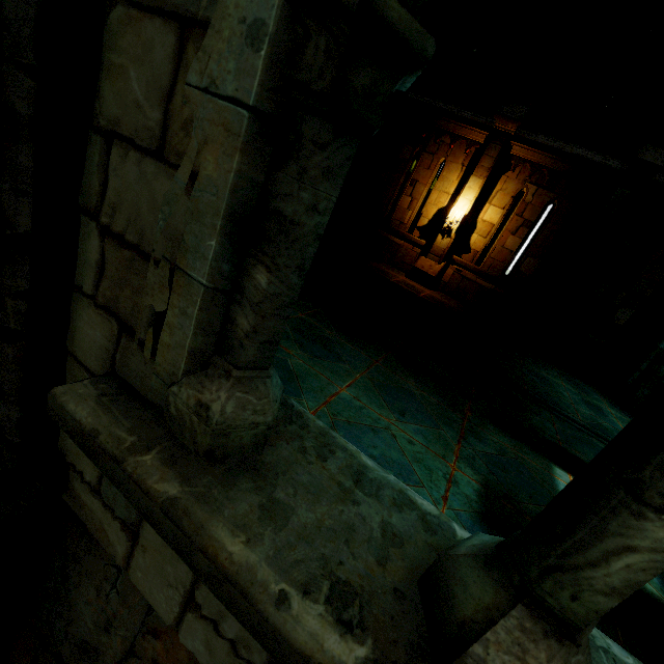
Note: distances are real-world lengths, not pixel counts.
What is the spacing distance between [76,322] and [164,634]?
138 centimetres

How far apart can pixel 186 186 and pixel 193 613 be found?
1.52 meters

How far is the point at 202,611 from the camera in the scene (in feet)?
4.02

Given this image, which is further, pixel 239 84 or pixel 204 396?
pixel 204 396

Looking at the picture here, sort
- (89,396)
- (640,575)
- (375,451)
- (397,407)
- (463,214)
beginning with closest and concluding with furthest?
1. (640,575)
2. (89,396)
3. (375,451)
4. (397,407)
5. (463,214)

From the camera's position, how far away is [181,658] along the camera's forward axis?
141cm

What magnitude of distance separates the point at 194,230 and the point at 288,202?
28 cm

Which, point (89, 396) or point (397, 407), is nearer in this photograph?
point (89, 396)

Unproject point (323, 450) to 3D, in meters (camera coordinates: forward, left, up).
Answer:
(1.27, 0.03, -0.45)

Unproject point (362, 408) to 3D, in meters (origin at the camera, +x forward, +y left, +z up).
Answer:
(3.43, -0.32, -0.79)

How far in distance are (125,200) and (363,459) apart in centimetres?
122

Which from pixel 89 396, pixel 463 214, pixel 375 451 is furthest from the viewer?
pixel 463 214

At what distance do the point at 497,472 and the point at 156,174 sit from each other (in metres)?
3.80

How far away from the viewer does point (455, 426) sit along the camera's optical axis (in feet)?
12.7

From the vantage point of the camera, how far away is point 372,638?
79 centimetres

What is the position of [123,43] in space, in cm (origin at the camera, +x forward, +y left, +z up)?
(90, 56, 78)

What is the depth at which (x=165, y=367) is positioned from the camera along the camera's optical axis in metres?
1.07

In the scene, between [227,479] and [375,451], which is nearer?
[227,479]

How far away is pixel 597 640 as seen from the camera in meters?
1.04

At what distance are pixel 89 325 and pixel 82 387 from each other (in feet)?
0.87

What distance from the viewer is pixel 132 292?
1073mm

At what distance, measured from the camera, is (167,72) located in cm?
85

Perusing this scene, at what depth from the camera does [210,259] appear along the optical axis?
90cm
